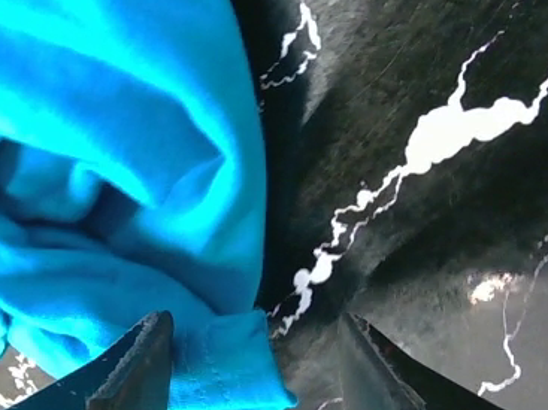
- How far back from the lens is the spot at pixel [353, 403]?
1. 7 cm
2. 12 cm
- 2
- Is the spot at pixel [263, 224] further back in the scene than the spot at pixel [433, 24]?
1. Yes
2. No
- 1
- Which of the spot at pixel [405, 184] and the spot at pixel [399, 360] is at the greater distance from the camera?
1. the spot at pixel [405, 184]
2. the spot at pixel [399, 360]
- 1
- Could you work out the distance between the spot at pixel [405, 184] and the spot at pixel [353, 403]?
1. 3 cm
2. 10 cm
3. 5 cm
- 3
